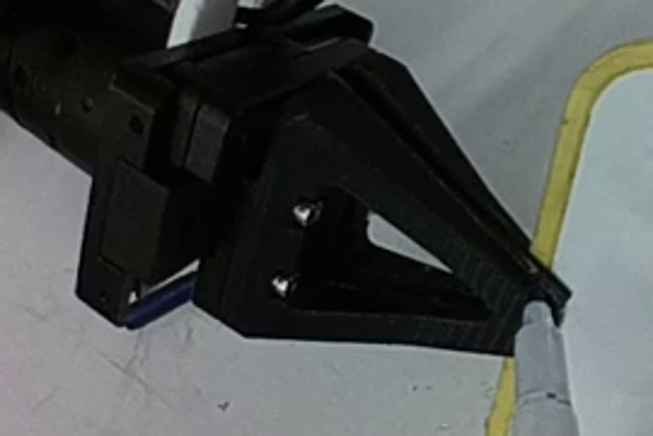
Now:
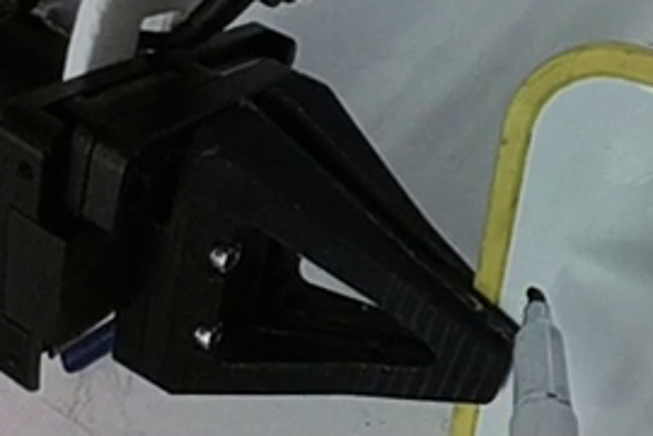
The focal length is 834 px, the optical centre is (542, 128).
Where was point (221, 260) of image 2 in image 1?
[303, 215]
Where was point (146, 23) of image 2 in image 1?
[242, 0]
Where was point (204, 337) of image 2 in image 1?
[281, 286]
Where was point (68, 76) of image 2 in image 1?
[172, 43]
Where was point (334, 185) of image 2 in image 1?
[415, 157]
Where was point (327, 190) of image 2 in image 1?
[408, 161]
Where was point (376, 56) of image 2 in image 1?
[436, 43]
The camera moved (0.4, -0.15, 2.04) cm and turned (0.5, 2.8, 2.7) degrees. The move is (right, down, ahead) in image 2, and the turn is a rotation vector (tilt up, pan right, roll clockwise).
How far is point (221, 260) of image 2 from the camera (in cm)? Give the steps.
In image 1: (303, 215)
Lens distortion: too large to triangulate
Estimated depth ≈ 15.7 cm
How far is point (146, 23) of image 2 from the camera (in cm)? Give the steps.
In image 1: (242, 0)
Lens distortion: too large to triangulate
Estimated depth ≈ 15.9 cm
